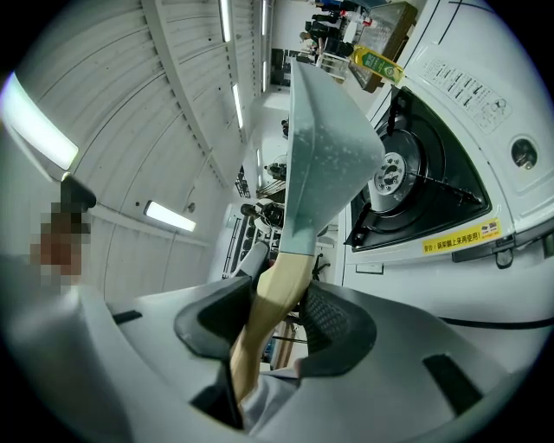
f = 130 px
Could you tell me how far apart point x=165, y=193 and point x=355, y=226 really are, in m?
2.683
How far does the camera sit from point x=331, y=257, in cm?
224.3
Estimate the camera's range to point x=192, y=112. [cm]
161.4
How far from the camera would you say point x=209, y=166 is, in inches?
119.6
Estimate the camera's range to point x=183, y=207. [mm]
2361
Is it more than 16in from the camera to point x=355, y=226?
No
